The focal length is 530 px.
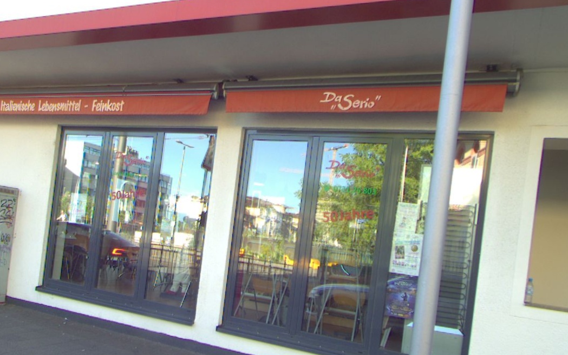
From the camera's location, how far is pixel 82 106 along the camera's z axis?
22.7ft

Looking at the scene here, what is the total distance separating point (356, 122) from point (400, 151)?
0.57 m

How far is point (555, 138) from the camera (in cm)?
547

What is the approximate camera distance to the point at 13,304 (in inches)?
292

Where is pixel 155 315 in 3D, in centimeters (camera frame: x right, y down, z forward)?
(-161, 167, 646)

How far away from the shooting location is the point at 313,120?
624 cm

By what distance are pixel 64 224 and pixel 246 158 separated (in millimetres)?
3235

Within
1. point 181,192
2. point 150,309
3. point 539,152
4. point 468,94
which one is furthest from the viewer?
point 181,192

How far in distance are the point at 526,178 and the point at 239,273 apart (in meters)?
3.11

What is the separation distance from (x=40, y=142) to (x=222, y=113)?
3052 millimetres

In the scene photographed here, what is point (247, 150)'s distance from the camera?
655 cm

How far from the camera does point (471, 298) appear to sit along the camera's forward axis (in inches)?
218

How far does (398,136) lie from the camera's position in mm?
5958

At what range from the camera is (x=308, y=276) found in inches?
238

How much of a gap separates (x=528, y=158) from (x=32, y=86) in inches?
259

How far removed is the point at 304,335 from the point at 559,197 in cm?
362

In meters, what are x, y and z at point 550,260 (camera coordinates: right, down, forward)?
(3.21, 1.00, 7.13)

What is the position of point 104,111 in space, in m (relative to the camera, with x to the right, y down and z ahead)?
(-2.33, -0.83, 6.80)

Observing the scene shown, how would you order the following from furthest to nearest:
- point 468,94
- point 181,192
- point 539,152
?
point 181,192 → point 539,152 → point 468,94

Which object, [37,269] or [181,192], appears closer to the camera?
[37,269]

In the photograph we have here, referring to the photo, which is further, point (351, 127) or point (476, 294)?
point (351, 127)

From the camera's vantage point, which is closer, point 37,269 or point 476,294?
point 476,294

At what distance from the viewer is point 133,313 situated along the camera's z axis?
6.62 metres
